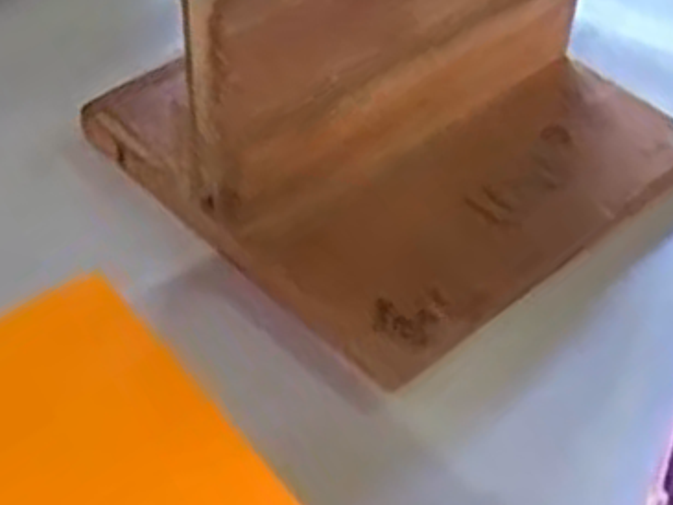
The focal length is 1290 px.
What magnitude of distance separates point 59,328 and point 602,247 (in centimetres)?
25.5

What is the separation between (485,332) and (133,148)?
0.175m

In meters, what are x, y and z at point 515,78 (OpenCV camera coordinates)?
(0.083, -0.082, 0.606)

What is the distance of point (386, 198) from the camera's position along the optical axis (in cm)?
56.4

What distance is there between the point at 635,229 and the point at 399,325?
0.418 feet

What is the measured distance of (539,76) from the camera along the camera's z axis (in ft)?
2.005

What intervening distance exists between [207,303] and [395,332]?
0.081 meters

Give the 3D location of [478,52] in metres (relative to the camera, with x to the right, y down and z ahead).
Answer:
(0.064, -0.091, 0.583)

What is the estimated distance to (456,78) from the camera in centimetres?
58.1

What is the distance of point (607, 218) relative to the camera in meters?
0.574

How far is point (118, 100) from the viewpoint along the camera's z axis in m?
0.598

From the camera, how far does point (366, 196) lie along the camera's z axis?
0.562m

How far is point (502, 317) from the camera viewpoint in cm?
53.0

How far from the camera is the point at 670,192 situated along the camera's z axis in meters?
0.584

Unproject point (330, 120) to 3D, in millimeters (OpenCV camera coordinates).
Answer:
(-2, -55, 538)

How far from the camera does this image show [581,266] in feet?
1.826
